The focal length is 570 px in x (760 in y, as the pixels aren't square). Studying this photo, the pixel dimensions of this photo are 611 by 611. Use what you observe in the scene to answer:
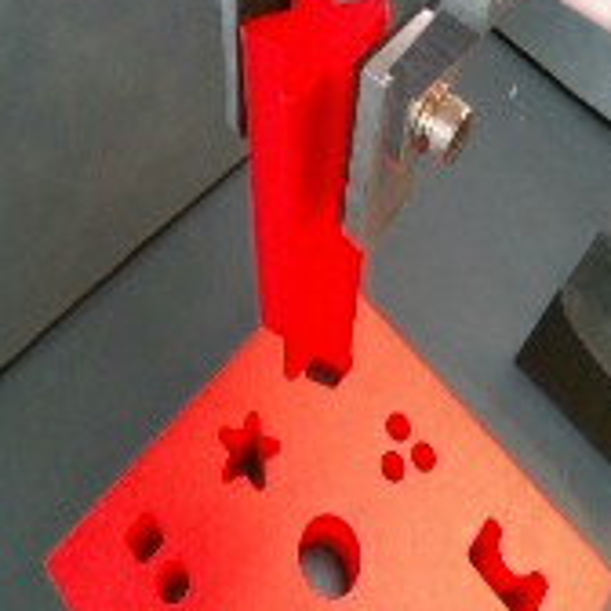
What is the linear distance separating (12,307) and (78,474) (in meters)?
0.101

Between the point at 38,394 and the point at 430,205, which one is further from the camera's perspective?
the point at 430,205

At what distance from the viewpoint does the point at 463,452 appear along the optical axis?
0.355 m

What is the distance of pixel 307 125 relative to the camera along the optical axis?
5.06 inches

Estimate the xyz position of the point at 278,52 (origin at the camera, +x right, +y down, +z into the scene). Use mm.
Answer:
(-6, -42, 125)

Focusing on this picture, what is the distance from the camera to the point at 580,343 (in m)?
0.387

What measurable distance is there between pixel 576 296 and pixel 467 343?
0.096 m

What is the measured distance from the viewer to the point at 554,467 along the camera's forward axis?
0.410 meters

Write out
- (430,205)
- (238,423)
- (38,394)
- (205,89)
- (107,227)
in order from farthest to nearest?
(430,205) > (205,89) > (107,227) > (38,394) > (238,423)

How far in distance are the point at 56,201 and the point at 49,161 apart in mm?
22

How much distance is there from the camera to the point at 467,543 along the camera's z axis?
1.096ft

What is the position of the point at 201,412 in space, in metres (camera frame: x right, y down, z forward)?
(-0.064, 0.049, 0.350)

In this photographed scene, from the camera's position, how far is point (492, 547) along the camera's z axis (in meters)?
0.342

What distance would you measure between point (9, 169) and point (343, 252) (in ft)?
1.013

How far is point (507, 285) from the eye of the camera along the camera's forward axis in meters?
0.467

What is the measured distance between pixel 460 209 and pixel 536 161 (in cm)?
9.1

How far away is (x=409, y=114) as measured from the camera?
11.5 centimetres

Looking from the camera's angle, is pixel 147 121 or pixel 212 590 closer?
pixel 212 590

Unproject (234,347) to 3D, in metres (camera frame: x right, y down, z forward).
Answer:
(-0.053, 0.023, 0.423)

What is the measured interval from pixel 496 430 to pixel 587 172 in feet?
0.742

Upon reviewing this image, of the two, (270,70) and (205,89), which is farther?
(205,89)

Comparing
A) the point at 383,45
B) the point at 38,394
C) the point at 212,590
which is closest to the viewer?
the point at 383,45

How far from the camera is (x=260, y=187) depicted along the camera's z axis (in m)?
0.150
